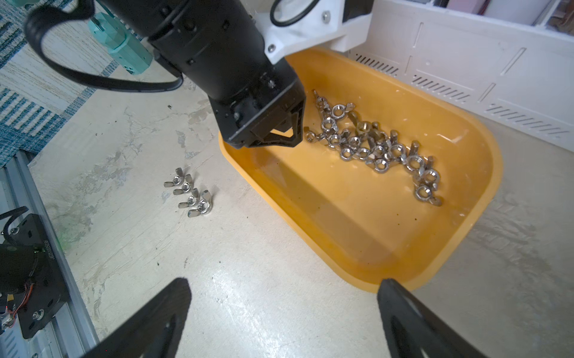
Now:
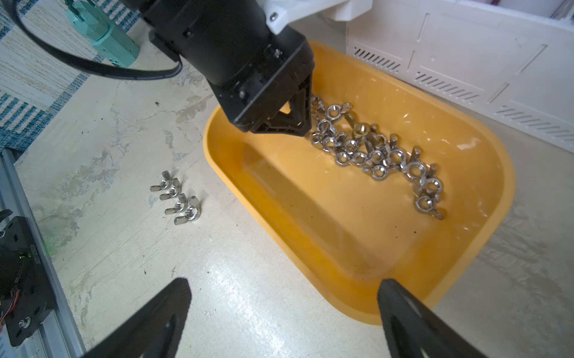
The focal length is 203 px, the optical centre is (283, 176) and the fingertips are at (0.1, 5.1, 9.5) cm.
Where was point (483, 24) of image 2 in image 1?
[470, 31]
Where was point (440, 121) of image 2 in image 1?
[436, 119]
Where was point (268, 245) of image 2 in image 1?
[278, 235]
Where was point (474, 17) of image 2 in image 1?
[462, 25]
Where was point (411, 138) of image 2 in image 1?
[409, 134]
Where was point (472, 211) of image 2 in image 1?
[466, 198]
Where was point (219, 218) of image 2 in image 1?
[230, 211]
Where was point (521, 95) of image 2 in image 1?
[508, 94]
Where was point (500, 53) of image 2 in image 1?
[486, 56]
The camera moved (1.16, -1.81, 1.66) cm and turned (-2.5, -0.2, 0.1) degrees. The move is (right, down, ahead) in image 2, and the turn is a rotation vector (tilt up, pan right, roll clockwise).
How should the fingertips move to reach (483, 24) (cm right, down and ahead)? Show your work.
In image 1: (470, 31)
Lens distortion: small
Corrected for the turn = (470, 31) rotated by (2.5, 0.2, -0.1) degrees = (477, 16)
Shift in y = 16 - 24 = -8 px, too small to triangulate
Depth by eye: about 15.4 cm
Right of the camera: about 15.3 cm
Down from the camera: about -10.9 cm
From the fingertips = (right, down, depth) - fingertips = (15.3, -10.9, 15.4) - (0.1, 5.1, 9.5) = (15.2, -16.0, 5.9) cm
Is that point where the fingertips would close? no
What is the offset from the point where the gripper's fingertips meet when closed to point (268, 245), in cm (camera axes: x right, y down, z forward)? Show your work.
In image 1: (278, 235)
Lens distortion: small
Corrected for the turn = (278, 235) rotated by (2.5, 0.2, -0.1) degrees = (279, 226)
Shift in y = 226 - 245 = -19 px
Pixels from centre = 226 - 176 = 50 px
Depth = (focal length * move down - pixels from centre * move ahead) / shift = (203 * (-1.81) - 50 * 1.66) / (-19) = (-367.43 - 83) / (-19) = -450.43 / (-19) = 23.7 cm
Right of the camera: about -1.7 cm
Down from the camera: about 7.5 cm
From the fingertips = (right, down, depth) - fingertips = (-1.7, 7.5, 23.7) - (0.1, 5.1, 9.5) = (-1.8, 2.4, 14.2) cm
Is that point where the fingertips would close? no
